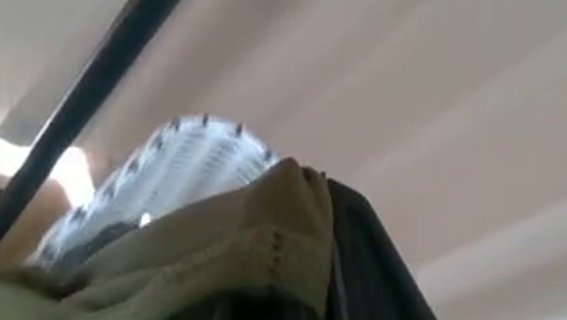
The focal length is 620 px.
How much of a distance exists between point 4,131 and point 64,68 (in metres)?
0.11

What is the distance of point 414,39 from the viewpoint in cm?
68.1

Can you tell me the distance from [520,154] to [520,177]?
43 mm

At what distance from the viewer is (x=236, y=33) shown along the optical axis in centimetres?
70.9

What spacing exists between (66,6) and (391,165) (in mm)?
451

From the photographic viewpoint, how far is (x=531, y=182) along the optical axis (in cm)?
83.1

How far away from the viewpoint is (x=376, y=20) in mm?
670

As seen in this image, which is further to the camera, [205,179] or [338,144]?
[338,144]

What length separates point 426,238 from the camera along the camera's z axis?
928 mm

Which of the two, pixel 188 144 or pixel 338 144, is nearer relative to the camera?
pixel 188 144

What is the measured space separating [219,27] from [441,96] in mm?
266

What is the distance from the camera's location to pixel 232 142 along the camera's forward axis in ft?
1.76

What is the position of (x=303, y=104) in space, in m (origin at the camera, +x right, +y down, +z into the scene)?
(0.023, -0.066, 0.781)

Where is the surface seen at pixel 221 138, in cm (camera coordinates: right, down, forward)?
(-5.4, -1.7, 53.4)

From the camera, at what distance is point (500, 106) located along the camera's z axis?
73.9 cm

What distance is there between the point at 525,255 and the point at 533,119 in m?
0.21

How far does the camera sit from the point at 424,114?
0.76m

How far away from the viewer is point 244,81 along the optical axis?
2.492 ft

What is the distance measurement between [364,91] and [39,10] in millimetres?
389

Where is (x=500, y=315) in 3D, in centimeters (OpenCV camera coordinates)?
(31.3, 22.5, 89.0)
